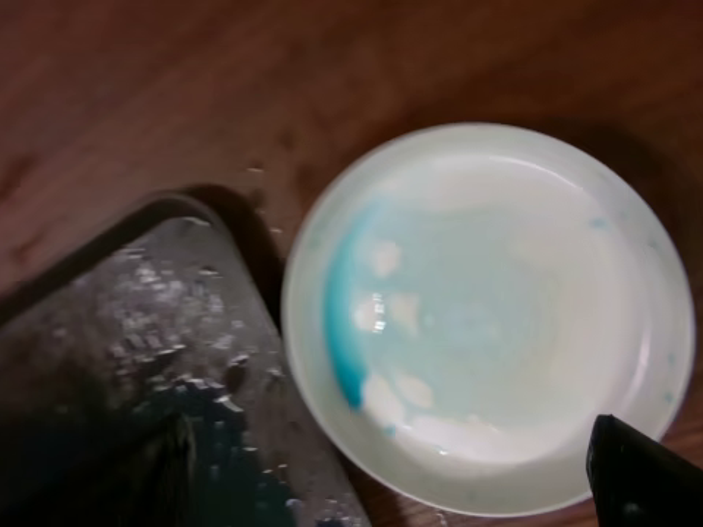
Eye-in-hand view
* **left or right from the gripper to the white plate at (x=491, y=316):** Right.
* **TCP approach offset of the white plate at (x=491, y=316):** 136 mm.
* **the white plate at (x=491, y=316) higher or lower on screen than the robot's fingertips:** Higher.
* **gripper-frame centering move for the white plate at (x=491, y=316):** Right: 50 mm, down: 54 mm.
